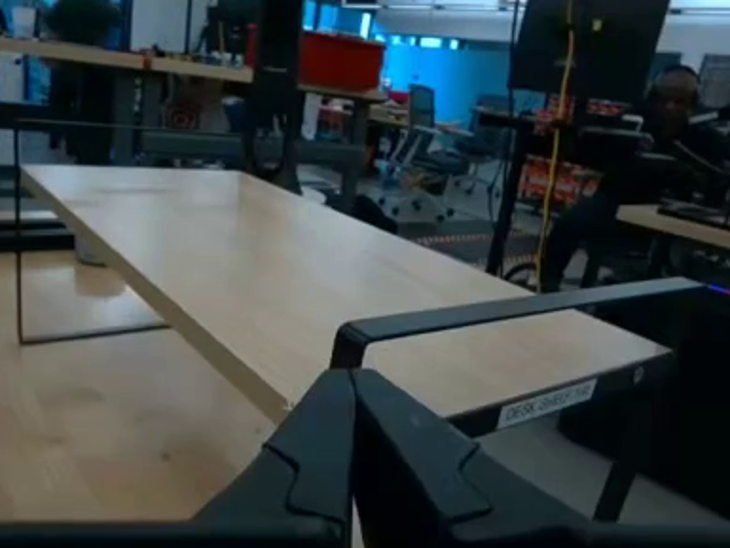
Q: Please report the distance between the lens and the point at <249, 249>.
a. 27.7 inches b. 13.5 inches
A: b
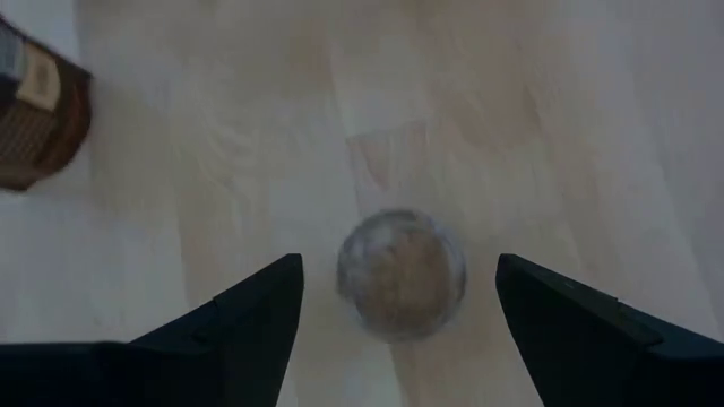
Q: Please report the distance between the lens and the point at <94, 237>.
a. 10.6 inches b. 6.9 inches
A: b
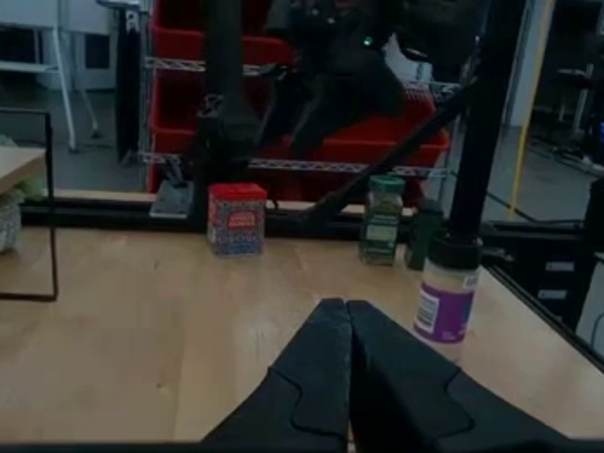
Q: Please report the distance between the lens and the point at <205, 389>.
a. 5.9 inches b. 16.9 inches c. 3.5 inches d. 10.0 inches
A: b
